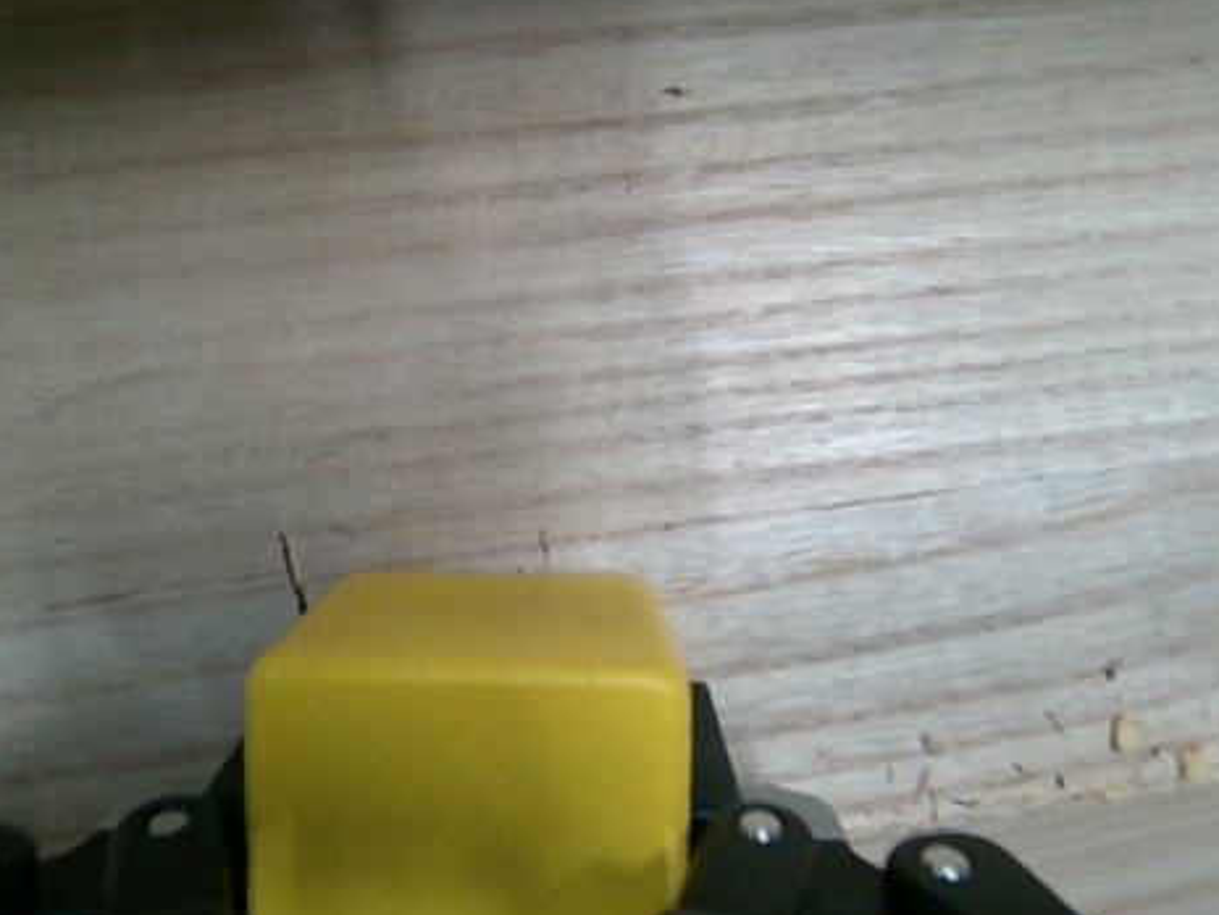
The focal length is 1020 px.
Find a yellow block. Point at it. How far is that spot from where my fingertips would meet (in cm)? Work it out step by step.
Where the fingertips would meet: pixel (499, 737), depth ≈ 16.4 cm
Yellow block: pixel (468, 750), depth ≈ 11.0 cm
Forward = object depth - fingertip depth = 11.0 - 16.4 = -5.4 cm
Right of the fingertips ≈ 0.0 cm
Down from the fingertips ≈ -1.8 cm
Total distance = √(forward² + right² + down²) = √((-5.4)² + 0.0² + (-1.8)²) = 5.7 cm
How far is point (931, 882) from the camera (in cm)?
10.3
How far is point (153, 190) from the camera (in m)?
0.156
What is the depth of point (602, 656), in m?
0.114
